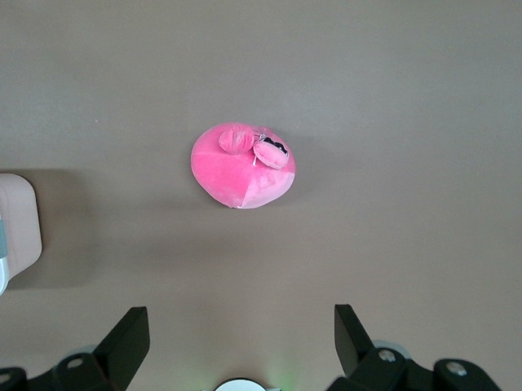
In order to align with the toy at pixel (241, 163), should the arm translate left or right?
A) left
B) right
A)
Forward distance along the tool axis, fingertips to the toy at pixel (241, 163)?
A) 0.747 m
B) 1.632 m
C) 0.342 m
D) 3.567 m
C)
Robot, how far up or down in your own frame do you need to shift to line up with the toy at pixel (241, 163)?
A) up: 0.073 m
B) down: 0.073 m
A)
